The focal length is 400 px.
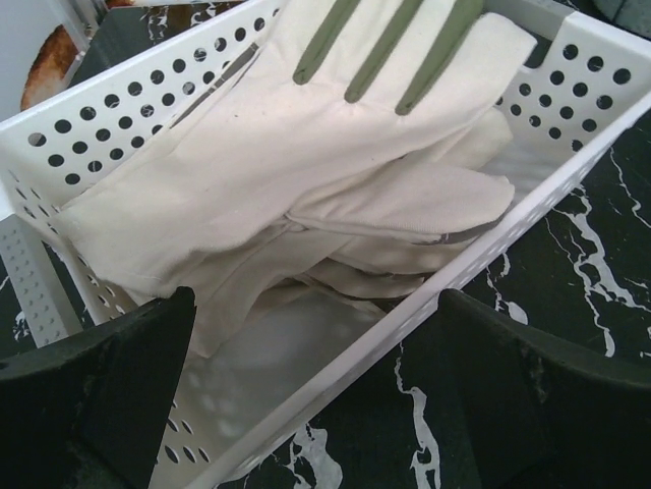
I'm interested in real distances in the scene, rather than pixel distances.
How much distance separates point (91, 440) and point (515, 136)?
0.293 metres

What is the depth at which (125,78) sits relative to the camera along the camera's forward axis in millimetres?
232

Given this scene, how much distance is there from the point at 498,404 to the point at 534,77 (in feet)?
0.742

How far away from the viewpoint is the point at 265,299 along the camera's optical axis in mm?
229

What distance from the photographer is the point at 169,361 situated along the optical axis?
0.417 feet

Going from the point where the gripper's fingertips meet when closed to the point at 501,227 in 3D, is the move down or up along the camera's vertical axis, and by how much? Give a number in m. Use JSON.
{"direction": "up", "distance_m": 0.027}

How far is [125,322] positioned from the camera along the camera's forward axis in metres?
0.107

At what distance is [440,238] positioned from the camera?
0.178 m

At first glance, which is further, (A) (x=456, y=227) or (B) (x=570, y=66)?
(B) (x=570, y=66)

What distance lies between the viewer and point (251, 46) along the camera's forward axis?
26.5 centimetres

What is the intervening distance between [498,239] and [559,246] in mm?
96

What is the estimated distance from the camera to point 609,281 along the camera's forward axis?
22.2cm

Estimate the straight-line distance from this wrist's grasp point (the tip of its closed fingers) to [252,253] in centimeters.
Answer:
6.5

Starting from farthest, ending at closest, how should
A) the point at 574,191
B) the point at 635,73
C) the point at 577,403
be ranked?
the point at 574,191
the point at 635,73
the point at 577,403

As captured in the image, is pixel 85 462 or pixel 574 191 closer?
pixel 85 462

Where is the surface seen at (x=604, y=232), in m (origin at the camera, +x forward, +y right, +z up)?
(0.238, 0.173, 0.009)

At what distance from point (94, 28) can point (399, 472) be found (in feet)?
1.738

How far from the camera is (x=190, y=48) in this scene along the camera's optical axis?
0.801 feet

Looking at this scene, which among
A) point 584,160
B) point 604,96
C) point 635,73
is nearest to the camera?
point 584,160

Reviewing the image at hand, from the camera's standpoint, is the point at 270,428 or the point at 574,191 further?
the point at 574,191

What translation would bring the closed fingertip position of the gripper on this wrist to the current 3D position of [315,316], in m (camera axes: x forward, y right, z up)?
(0.077, 0.000, -0.020)

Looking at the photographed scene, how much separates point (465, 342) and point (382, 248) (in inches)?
3.51

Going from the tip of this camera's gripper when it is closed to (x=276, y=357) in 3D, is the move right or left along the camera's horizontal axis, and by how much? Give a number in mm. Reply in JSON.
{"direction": "left", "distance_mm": 22}

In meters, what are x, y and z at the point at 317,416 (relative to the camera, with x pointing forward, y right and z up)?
(0.199, 0.000, -0.084)

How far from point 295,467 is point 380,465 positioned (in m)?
0.041

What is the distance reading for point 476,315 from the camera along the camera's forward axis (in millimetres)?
117

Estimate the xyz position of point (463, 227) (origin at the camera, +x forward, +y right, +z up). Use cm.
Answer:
(17.1, 6.2, 0.9)
